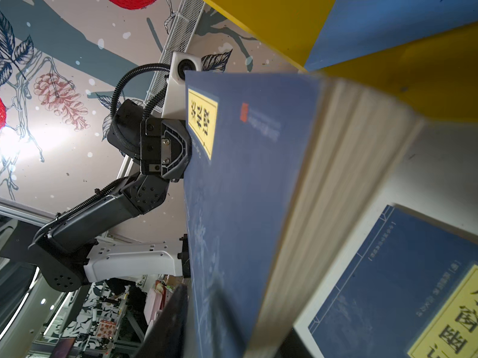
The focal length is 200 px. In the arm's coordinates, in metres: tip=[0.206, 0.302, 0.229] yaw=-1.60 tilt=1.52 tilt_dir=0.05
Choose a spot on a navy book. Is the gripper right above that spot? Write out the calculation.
Navy book: pixel (418, 302)
Spot straight below the gripper: below the picture
Offset right in the picture ≈ 0.007 m
Offset up in the picture ≈ 0.045 m
Picture right, in the arm's axes = (cos(yaw), sin(yaw)) = (cos(-1.60), sin(-1.60)) = (-0.029, -1.000)
Picture up, in the arm's axes = (-sin(yaw), cos(yaw)) = (1.000, -0.029)
Move = offset right · picture right + offset up · picture up = 0.007 · (-0.029, -1.000) + 0.045 · (1.000, -0.029) = (0.045, -0.008) m
New position = tip + move = (0.206, 0.302) + (0.045, -0.008) = (0.251, 0.294) m
Distance to move = √(0.045² + (-0.008)²) = 0.046 m
Lined up (within 0.02 m)? 0.046 ≥ 0.02, so no
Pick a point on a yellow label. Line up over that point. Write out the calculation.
Yellow label: pixel (460, 332)
Spot straight below the gripper: below the picture
Offset right in the picture ≈ 0.018 m
Offset up in the picture ≈ 0.018 m
Picture right, in the arm's axes = (cos(yaw), sin(yaw)) = (cos(-1.60), sin(-1.60)) = (-0.029, -1.000)
Picture up, in the arm's axes = (-sin(yaw), cos(yaw)) = (1.000, -0.029)
Move = offset right · picture right + offset up · picture up = 0.018 · (-0.029, -1.000) + 0.018 · (1.000, -0.029) = (0.017, -0.019) m
New position = tip + move = (0.206, 0.302) + (0.017, -0.019) = (0.223, 0.283) m
Distance to move = √(0.017² + (-0.019)²) = 0.025 m
Lined up already (within 0.02 m)? 0.025 ≥ 0.02, so no
